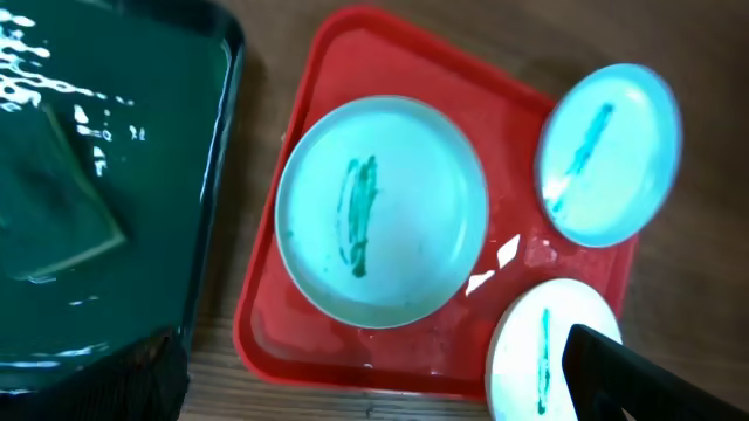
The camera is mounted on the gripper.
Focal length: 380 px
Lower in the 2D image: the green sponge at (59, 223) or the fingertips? The fingertips.
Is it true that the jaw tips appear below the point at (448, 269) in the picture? Yes.
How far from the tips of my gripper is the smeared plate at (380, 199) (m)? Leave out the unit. 0.235
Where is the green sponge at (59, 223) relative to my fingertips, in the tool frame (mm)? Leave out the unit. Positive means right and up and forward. (-202, -41, 142)
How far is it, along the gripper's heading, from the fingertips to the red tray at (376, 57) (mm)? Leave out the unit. 272
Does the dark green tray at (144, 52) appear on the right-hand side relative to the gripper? No.
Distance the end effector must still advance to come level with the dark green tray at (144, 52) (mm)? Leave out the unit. 205
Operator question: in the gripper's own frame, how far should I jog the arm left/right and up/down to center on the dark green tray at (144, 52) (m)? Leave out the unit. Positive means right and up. (-0.155, 0.057)
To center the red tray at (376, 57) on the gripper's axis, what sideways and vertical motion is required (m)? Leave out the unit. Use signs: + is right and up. (0.001, 0.048)
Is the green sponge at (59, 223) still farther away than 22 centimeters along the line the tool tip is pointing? No.
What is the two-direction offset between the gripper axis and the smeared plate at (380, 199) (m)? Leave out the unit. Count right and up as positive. (0.006, -0.062)
